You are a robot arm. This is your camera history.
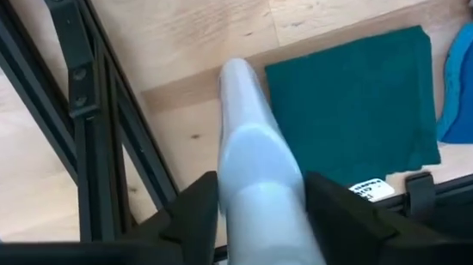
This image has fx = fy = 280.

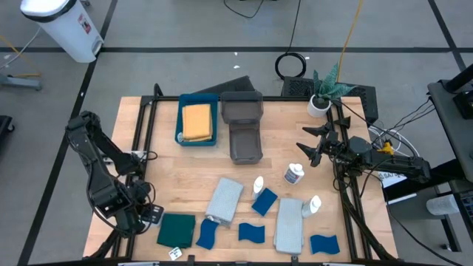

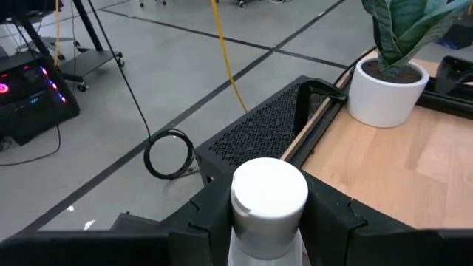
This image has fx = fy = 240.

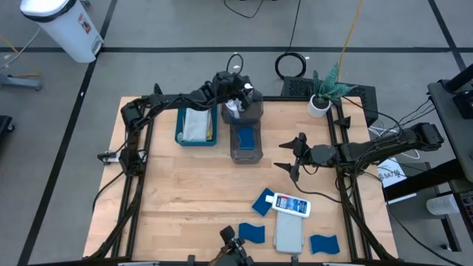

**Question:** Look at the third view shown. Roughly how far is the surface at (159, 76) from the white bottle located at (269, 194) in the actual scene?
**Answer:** 240.4 centimeters

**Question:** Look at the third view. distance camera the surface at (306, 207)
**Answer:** 8.5 centimeters

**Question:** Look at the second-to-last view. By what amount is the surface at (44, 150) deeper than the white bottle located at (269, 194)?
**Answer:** 154.7 centimeters

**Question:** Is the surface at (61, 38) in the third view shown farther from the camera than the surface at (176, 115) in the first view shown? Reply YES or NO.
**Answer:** YES

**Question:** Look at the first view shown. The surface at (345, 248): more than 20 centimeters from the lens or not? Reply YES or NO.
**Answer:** NO

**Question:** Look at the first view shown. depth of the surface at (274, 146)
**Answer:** 10.1 centimeters

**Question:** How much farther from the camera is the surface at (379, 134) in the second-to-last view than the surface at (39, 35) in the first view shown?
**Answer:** 14.8 centimeters

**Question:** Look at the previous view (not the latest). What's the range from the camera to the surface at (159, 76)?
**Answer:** 228.3 centimeters

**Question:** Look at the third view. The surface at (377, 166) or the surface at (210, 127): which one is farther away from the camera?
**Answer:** the surface at (210, 127)

